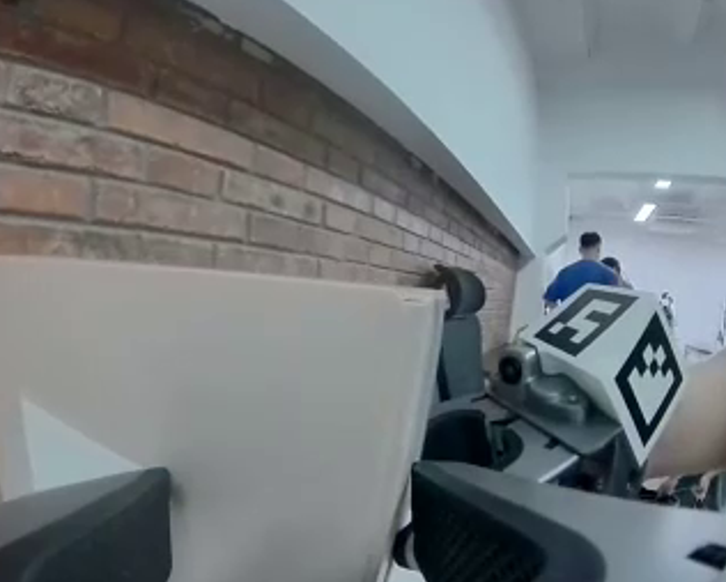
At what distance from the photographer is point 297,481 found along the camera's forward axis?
86 millimetres

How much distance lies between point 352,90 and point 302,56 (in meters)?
0.133

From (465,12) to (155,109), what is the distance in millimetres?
1104

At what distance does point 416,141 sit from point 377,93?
0.239m

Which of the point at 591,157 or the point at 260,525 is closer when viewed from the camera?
the point at 260,525

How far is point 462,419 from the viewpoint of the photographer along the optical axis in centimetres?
21.9

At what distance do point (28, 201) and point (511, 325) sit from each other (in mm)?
2860

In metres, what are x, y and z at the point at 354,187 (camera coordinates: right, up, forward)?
(-0.014, 0.233, 0.768)

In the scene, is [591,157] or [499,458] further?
[591,157]

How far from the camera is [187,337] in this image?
0.091m

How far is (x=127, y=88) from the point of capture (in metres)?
0.337

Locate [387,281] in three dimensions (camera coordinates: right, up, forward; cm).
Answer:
(6.4, 2.4, 92.6)

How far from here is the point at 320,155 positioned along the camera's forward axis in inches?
26.01

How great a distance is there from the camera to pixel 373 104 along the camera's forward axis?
65.9 centimetres

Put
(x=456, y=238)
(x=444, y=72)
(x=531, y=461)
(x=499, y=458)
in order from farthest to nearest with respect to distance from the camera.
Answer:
(x=456, y=238), (x=444, y=72), (x=499, y=458), (x=531, y=461)

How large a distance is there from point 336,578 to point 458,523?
45mm

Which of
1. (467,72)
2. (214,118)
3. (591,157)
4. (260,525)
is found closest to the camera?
(260,525)

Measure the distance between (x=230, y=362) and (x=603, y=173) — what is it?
3276 mm

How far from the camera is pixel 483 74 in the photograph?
3.813 feet

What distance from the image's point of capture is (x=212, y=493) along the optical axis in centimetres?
8.9

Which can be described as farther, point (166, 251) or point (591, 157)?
point (591, 157)

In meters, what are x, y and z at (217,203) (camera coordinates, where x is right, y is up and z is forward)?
(-0.212, 0.132, 0.472)

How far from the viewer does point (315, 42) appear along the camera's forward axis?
0.459 m
